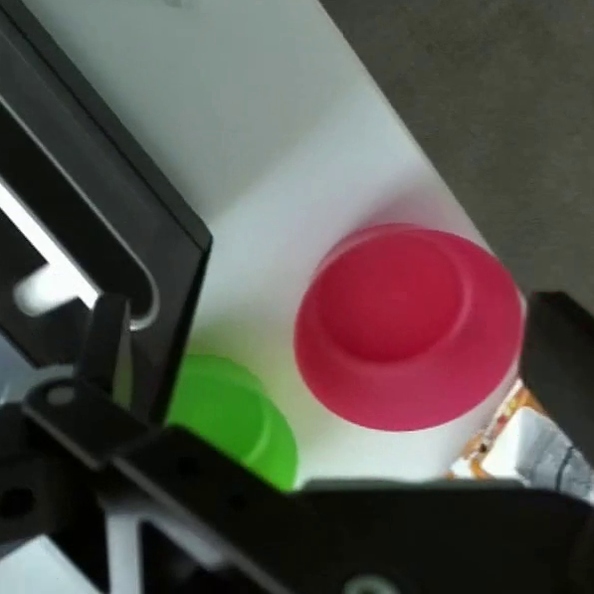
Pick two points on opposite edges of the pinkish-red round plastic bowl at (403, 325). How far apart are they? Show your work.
Physical size ≈ 11.6 cm
Opposite edges: (387, 431), (431, 229)
Size in the image = √((431 − 387)² + (431 − 229)²) = 207 px
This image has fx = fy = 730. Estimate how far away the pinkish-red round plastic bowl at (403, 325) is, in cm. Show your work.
Depth = focal length × physical size ÷ size in the image = 730 × 11.6 ÷ 207 = 40.9 cm
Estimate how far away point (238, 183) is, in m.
0.406
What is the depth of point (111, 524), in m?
0.097
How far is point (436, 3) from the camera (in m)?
1.060
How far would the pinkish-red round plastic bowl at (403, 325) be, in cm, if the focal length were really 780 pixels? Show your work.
Depth = focal length × physical size ÷ size in the image = 780 × 11.6 ÷ 207 = 43.7 cm
